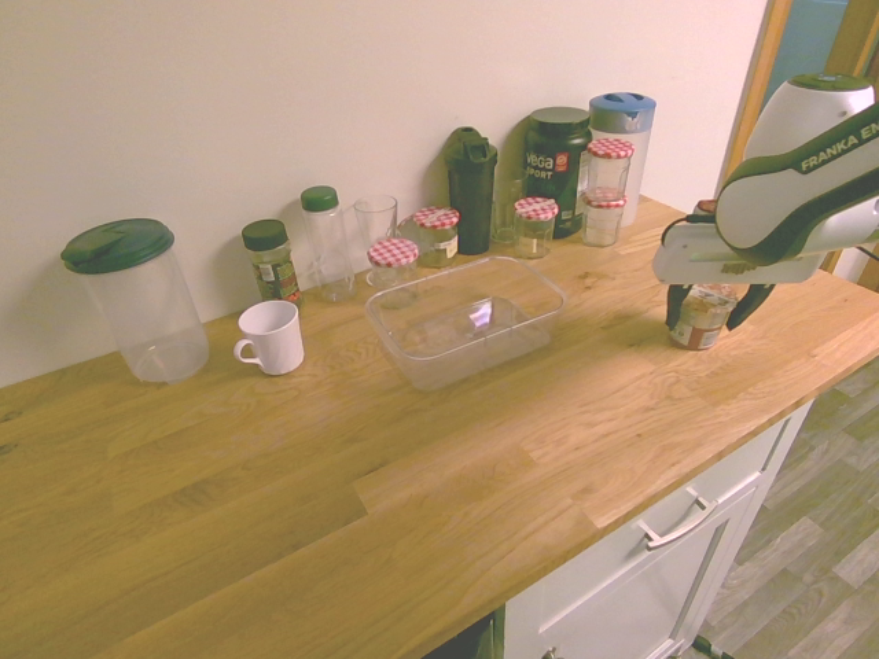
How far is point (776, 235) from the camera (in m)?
0.470
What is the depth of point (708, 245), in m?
0.647
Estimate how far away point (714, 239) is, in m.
0.642
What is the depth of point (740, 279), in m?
0.686
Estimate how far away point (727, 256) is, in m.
0.662
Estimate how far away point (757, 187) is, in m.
0.476
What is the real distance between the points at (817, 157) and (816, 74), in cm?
16.9
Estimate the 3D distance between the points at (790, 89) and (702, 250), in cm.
19.0
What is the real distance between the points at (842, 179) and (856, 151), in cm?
2.1
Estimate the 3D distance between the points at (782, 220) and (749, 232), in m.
0.030
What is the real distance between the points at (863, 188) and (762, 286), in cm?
32.3
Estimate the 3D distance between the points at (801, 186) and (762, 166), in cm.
4.3
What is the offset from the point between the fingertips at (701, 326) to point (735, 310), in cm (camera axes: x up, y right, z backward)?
2.1, 4.1, 1.5
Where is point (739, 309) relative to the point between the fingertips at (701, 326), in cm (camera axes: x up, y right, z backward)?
2.3, 4.1, 2.5
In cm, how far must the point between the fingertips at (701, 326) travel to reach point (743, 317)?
5.4
